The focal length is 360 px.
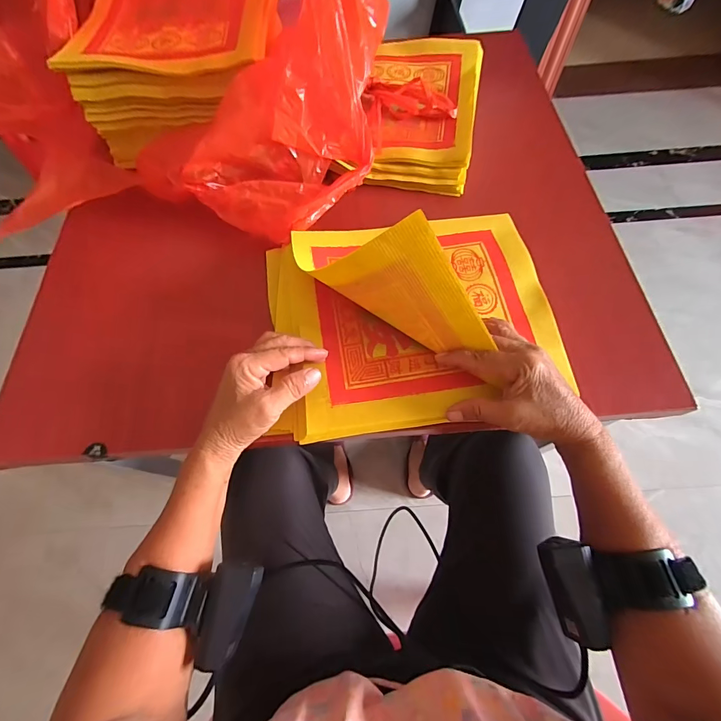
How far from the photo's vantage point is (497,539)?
41.5 cm

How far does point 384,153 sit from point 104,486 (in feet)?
2.957

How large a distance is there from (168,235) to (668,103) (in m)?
1.896

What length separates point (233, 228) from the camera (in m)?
0.460

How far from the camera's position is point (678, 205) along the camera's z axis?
120.2 cm

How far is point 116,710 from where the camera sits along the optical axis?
0.235 m

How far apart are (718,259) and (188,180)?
1.379 metres

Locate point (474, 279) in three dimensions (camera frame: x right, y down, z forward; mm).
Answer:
(123, -87, 391)

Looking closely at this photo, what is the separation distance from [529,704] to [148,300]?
52.3 centimetres

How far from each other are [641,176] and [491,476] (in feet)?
4.391

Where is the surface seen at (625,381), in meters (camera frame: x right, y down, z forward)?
(0.261, 0.021, 0.357)

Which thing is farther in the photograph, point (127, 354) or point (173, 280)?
point (173, 280)

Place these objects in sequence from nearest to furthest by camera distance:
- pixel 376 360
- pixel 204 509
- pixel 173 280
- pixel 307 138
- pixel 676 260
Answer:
pixel 204 509
pixel 376 360
pixel 307 138
pixel 173 280
pixel 676 260

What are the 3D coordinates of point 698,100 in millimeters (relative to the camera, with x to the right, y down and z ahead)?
(1298, -999, 1393)

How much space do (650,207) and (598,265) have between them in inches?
43.84

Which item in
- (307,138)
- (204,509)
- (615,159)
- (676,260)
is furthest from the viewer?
(615,159)

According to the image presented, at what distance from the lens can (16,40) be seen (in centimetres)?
45.5

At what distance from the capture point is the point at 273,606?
14.48 inches

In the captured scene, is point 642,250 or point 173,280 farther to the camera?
point 642,250

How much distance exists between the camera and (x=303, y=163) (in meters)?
0.411

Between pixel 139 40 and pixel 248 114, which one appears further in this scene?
pixel 139 40

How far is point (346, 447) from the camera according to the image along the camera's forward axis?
0.862m

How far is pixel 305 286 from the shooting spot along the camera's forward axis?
392 mm
